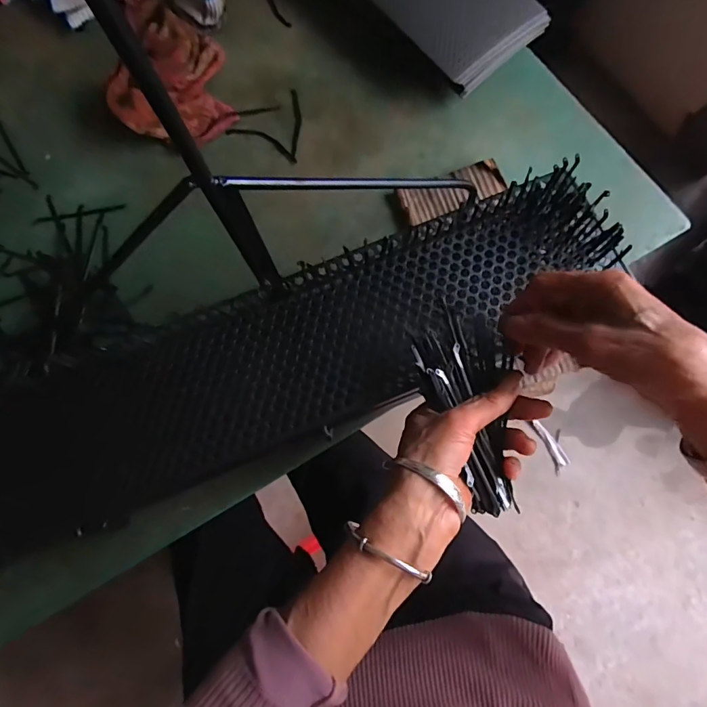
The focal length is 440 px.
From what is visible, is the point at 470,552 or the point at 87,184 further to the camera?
the point at 87,184

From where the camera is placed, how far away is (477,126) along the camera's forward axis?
0.522 meters

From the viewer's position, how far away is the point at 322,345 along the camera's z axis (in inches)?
14.93

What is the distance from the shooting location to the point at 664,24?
3.295 ft

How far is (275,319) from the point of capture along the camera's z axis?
387mm

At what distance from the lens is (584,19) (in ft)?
3.581

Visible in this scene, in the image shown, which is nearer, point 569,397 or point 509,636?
point 509,636

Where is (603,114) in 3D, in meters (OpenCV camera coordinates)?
(0.692, -0.664, 1.208)

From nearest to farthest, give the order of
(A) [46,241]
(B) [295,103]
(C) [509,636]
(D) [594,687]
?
1. (C) [509,636]
2. (A) [46,241]
3. (B) [295,103]
4. (D) [594,687]

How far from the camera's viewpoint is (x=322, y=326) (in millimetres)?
384

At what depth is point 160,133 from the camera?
518 millimetres

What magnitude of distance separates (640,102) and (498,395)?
124.7 cm

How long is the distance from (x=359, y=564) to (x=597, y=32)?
1.390 metres

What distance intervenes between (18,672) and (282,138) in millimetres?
1191

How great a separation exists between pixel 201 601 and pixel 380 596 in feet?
1.149

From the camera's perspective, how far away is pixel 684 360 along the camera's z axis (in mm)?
248

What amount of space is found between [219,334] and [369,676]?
1.013 feet

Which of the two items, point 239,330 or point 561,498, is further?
point 561,498

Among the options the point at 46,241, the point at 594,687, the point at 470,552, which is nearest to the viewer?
the point at 470,552

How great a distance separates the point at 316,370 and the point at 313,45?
1.504 ft

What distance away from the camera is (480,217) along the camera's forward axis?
402mm

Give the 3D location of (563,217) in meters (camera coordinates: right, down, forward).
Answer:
(0.188, -0.121, 0.389)

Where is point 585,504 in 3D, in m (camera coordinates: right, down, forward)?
(0.516, 0.335, 0.969)
